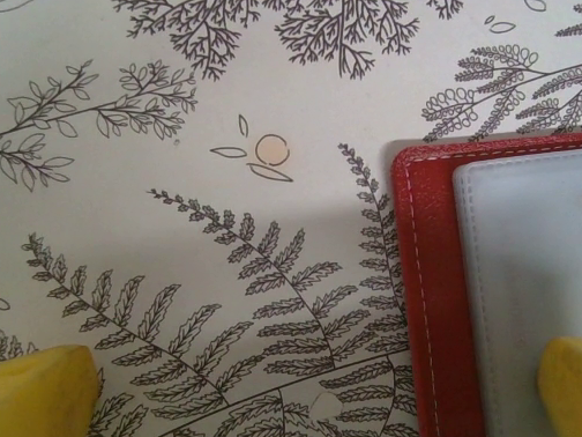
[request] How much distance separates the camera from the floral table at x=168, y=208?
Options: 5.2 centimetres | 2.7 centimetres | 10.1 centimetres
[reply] 10.1 centimetres
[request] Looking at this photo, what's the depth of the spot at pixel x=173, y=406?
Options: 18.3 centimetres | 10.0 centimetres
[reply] 10.0 centimetres
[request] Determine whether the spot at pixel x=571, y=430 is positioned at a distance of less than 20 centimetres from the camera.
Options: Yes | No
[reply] Yes
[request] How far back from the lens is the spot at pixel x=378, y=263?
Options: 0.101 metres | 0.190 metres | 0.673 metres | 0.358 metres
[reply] 0.101 metres
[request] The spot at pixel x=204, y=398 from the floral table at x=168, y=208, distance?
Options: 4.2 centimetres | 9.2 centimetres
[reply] 4.2 centimetres
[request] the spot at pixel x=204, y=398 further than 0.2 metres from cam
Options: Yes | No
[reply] No
